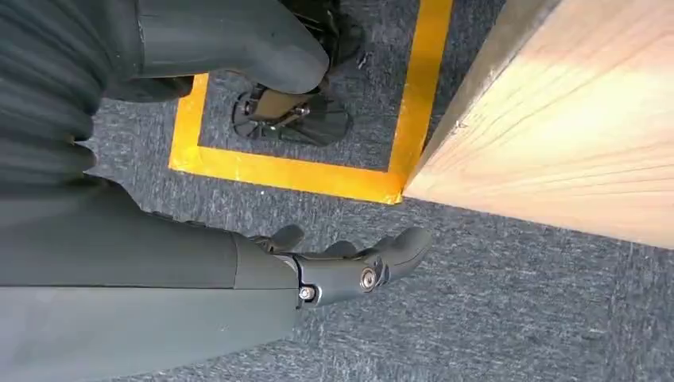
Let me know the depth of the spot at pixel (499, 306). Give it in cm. It's about 58.9 cm away.
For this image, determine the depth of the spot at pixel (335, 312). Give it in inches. It's 24.4 in away.
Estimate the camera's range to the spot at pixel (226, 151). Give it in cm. Close to 64.6 cm.
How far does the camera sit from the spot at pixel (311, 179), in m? It's 0.628 m away.
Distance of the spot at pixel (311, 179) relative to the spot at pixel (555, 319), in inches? About 19.0 in apart.
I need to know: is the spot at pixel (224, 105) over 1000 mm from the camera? No.
